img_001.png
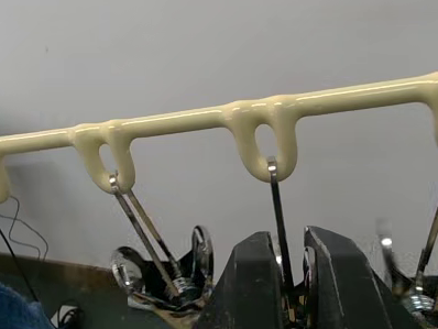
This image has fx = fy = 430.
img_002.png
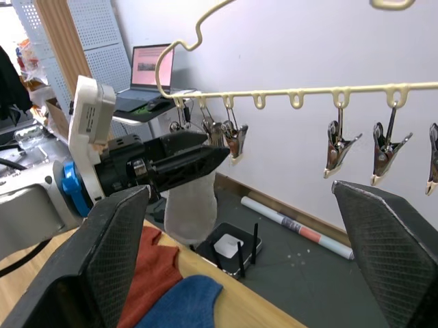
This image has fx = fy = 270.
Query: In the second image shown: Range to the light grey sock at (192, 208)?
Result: around 33.1 cm
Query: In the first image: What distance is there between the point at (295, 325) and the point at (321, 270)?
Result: around 1.8 cm
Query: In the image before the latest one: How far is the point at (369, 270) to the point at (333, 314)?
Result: around 1.2 cm
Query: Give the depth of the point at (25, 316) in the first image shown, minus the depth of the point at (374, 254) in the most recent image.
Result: 14.1 cm
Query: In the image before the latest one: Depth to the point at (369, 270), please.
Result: around 7.6 cm
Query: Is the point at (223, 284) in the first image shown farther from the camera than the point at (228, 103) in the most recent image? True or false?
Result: false
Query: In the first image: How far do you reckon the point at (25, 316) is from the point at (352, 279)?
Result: around 19.8 cm
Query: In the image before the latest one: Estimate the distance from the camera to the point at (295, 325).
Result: around 9.1 cm
